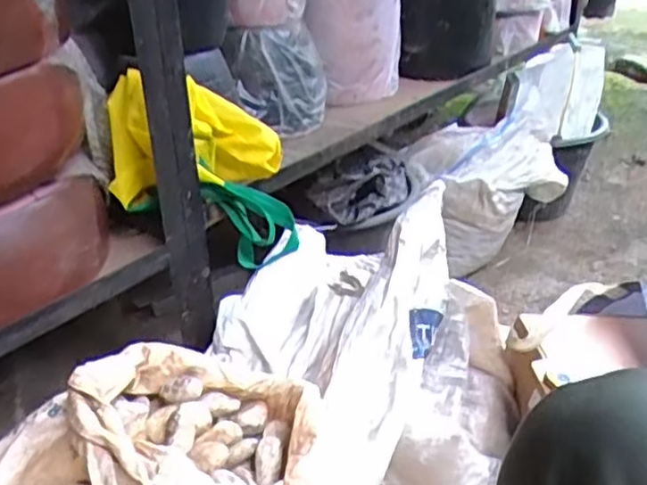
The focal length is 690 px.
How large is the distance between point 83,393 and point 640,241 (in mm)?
1097

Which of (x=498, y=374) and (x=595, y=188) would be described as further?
(x=595, y=188)

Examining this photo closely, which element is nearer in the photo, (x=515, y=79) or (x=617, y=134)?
(x=515, y=79)

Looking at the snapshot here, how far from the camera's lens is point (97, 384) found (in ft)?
2.007

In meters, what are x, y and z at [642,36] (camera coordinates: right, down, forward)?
(0.906, -0.587, 1.949)

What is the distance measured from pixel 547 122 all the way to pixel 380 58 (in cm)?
38.7

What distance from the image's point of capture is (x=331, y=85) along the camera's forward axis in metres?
1.060

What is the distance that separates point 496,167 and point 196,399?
65.2cm

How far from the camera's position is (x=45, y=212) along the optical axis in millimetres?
678

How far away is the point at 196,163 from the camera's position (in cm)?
76.4

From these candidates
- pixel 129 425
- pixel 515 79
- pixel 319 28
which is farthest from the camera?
pixel 515 79

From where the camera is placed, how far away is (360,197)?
952 millimetres

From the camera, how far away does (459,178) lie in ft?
3.663

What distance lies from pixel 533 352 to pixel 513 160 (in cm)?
40.4

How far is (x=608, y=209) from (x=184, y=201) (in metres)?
0.986

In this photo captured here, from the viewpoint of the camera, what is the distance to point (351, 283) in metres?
0.774

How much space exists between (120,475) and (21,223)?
0.291 m

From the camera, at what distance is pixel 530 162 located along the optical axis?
1150mm

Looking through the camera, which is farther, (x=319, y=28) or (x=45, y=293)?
(x=319, y=28)

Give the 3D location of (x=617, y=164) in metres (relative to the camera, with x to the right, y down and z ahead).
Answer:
(0.666, -0.177, 1.551)

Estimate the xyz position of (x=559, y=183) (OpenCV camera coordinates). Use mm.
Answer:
(411, -104, 1196)

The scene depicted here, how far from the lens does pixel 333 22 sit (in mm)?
964

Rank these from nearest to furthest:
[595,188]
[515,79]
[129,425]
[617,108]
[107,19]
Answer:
1. [129,425]
2. [107,19]
3. [515,79]
4. [595,188]
5. [617,108]
